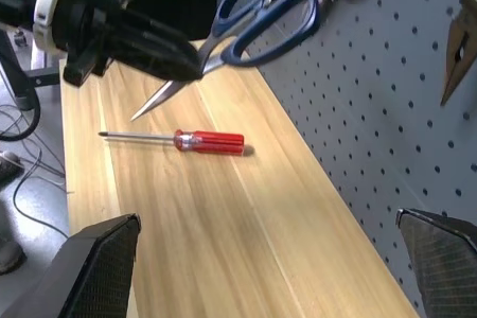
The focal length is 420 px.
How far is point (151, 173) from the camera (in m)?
0.48
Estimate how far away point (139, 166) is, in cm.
49.2
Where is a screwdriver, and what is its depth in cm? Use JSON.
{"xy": [205, 142], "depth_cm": 50.1}
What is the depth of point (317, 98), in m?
0.47
